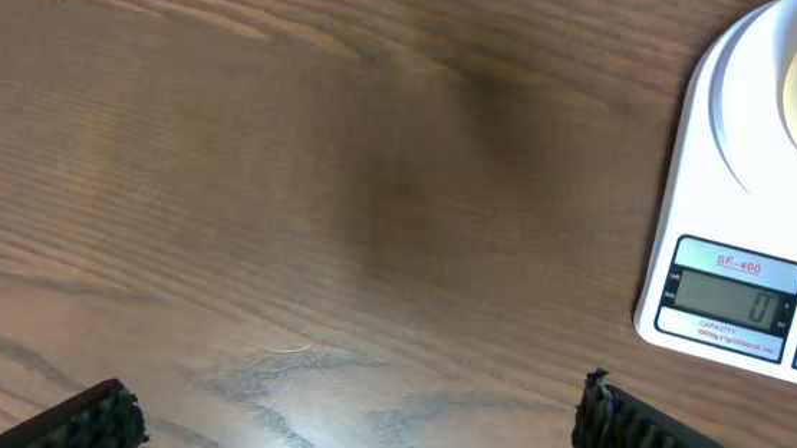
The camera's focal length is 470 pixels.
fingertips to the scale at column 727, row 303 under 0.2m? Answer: No.
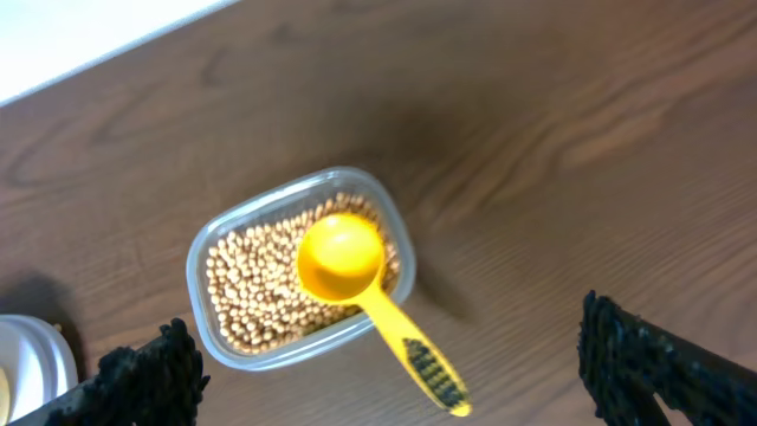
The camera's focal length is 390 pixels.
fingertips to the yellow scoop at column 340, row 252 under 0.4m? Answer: Yes.
